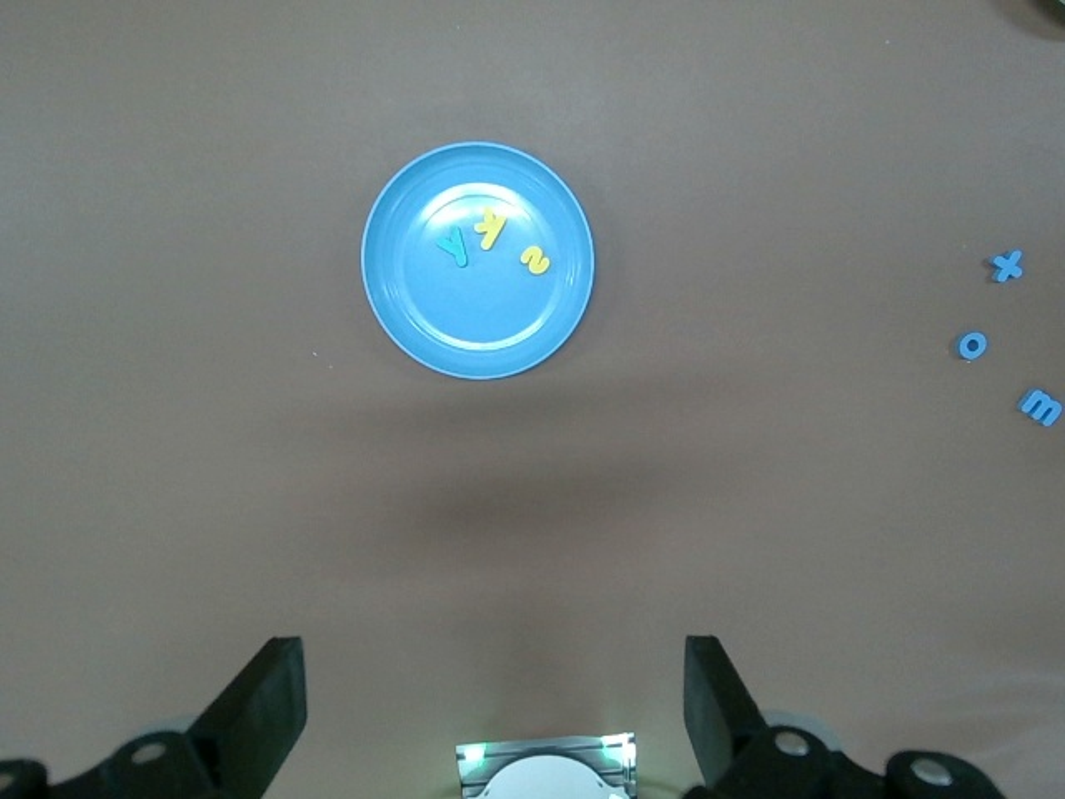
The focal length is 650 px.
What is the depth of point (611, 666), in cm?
67.0
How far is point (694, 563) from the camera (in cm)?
64.4
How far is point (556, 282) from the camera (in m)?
0.567
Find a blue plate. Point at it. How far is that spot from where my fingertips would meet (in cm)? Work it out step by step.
Where the fingertips would meet: pixel (497, 650), depth ≈ 16.4 cm
Blue plate: pixel (478, 257), depth ≈ 56.2 cm
Forward = object depth - fingertip depth = 56.2 - 16.4 = 39.8 cm
Right of the fingertips ≈ -4.1 cm
Down from the fingertips ≈ -19.2 cm
Straight-line distance = sqrt(forward^2 + right^2 + down^2) = sqrt(39.8^2 + (-4.1)^2 + (-19.2)^2) = 44.4 cm
